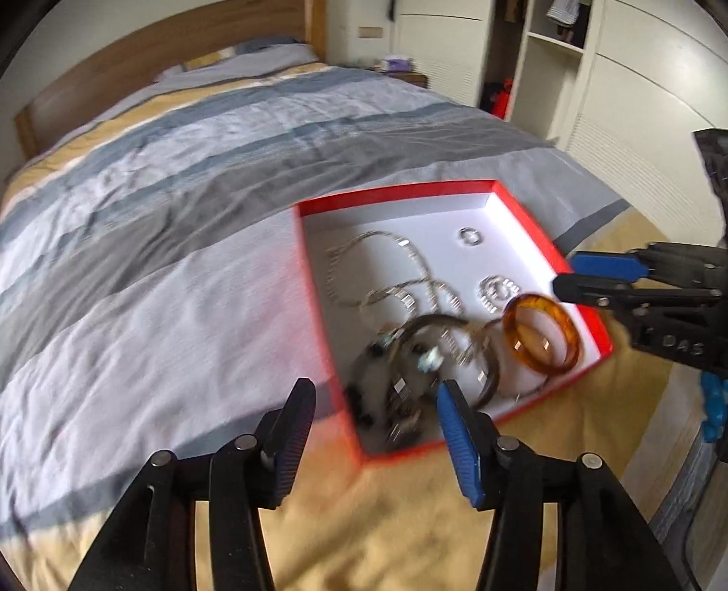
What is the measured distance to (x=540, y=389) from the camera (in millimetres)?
183

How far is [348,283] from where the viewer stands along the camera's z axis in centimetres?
23.6

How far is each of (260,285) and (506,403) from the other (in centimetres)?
21.1

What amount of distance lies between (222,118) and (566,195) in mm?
738

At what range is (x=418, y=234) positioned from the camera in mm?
271

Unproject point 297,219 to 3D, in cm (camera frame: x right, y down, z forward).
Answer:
(-5.3, -6.0, 22.6)

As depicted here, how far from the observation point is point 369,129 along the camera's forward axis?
1.508ft

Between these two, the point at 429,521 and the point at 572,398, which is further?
the point at 572,398

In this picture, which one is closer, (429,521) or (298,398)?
(298,398)

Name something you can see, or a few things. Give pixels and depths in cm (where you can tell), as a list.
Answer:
- silver ring (470,236)
- dark bangle (437,320)
- crystal bracelet (500,289)
- amber bangle (540,337)
- red-rimmed white tray (394,193): 25.9 cm
- silver chain (394,250)

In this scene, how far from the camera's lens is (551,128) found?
4.335 feet

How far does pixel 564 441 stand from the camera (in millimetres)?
152

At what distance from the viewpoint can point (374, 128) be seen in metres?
0.464

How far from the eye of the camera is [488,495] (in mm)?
57

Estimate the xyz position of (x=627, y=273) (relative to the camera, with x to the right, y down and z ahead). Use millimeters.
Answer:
(168, -17, 134)

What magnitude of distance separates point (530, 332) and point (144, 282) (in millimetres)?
361

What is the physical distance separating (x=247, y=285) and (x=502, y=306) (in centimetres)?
21.5

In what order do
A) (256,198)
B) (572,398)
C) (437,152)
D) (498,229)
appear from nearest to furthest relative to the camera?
1. (572,398)
2. (498,229)
3. (256,198)
4. (437,152)
